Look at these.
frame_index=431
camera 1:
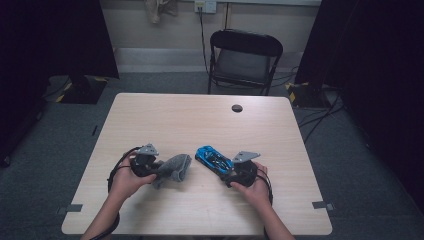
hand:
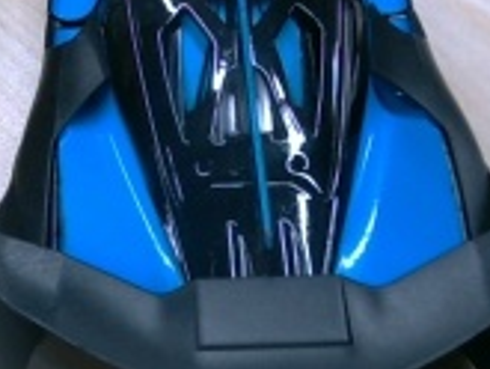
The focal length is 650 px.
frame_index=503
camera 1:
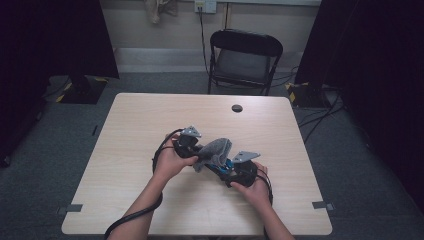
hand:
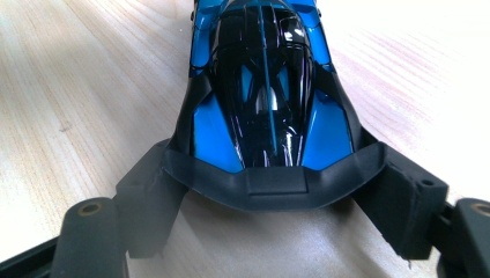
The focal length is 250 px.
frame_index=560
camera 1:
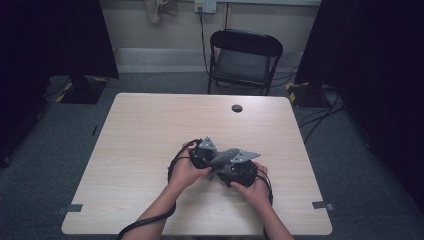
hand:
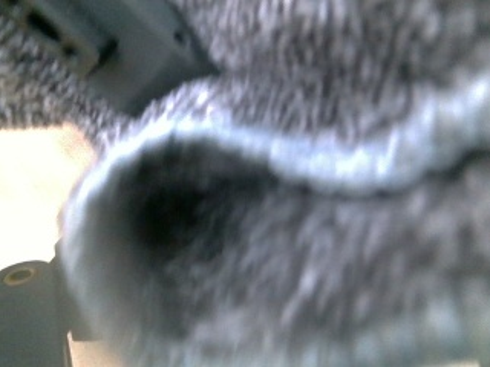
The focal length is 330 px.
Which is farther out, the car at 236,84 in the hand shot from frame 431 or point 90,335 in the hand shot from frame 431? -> the car at 236,84 in the hand shot from frame 431
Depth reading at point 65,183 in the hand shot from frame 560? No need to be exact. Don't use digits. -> one hundred fourteen millimetres
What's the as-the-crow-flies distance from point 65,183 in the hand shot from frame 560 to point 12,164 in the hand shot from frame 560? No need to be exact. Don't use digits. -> twenty-three millimetres
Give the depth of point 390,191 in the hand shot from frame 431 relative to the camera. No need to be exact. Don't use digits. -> seventy-nine millimetres
